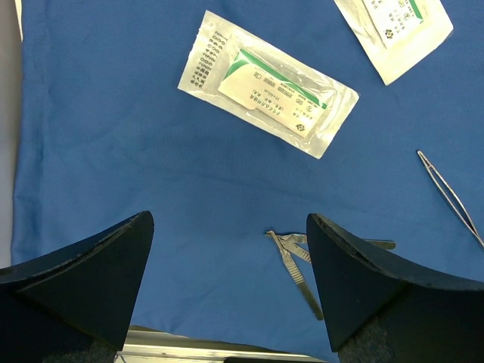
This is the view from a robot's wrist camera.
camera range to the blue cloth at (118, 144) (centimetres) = 24.9
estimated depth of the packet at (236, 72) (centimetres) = 22.5
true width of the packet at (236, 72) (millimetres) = 58
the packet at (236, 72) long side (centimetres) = 12.8
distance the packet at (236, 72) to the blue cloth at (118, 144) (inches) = 4.5
